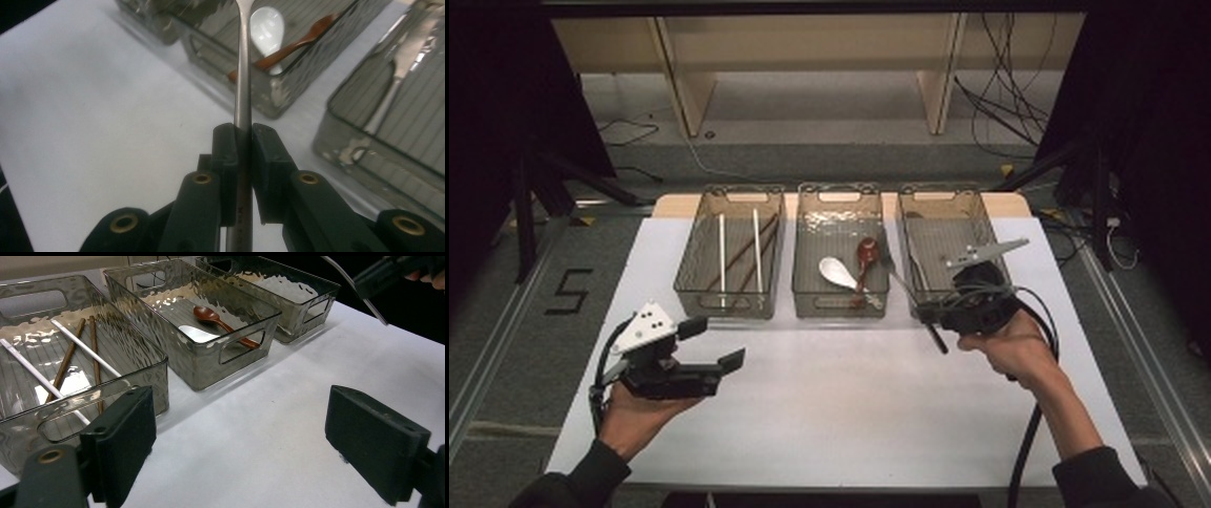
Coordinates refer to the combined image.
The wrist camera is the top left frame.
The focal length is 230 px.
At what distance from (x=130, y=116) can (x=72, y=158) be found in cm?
8.2

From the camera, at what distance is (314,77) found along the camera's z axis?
24.8 centimetres

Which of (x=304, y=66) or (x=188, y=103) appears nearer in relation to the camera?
(x=304, y=66)

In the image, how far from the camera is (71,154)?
273 mm

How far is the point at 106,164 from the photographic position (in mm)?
258

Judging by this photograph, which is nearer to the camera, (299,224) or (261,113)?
(299,224)

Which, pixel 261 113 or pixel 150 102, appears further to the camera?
pixel 150 102

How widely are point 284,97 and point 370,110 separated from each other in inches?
3.72

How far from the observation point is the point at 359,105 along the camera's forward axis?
23.7 centimetres

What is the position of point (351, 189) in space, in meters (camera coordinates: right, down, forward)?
(0.117, 0.057, 0.204)

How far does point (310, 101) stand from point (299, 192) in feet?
0.678

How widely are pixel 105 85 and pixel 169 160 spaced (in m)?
0.154

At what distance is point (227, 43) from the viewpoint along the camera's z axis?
30.7cm

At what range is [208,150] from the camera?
245 millimetres

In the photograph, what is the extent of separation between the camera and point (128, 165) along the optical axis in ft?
0.829

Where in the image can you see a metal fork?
[242, 79]

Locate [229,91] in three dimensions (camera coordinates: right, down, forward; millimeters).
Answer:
(9, -41, 273)

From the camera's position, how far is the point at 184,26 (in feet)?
0.759
